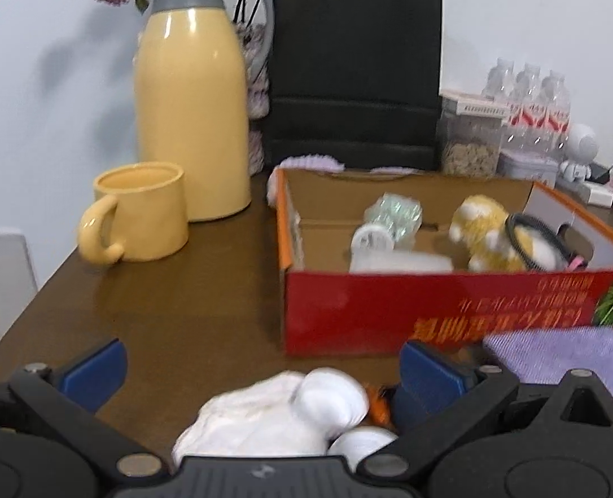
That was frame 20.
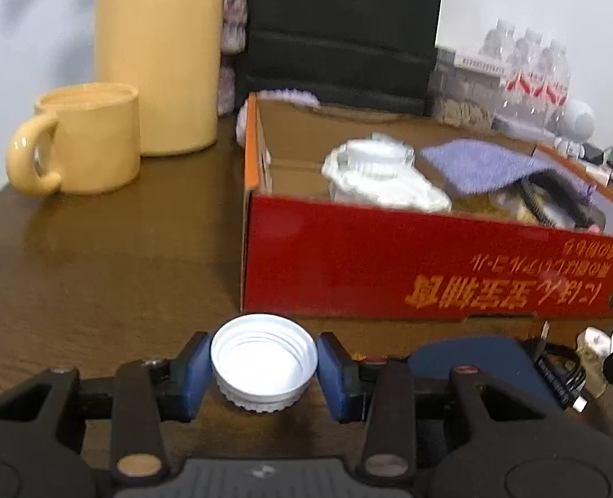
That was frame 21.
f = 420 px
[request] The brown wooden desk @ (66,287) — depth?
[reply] 0.213 m.
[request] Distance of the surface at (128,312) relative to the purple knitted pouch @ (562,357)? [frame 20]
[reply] 0.339 m.
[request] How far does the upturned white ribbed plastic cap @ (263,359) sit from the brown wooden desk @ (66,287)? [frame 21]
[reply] 0.140 m.
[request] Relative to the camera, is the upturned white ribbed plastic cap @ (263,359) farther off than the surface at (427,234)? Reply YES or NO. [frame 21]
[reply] NO.
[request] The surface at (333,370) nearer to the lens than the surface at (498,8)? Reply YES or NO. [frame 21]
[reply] YES.
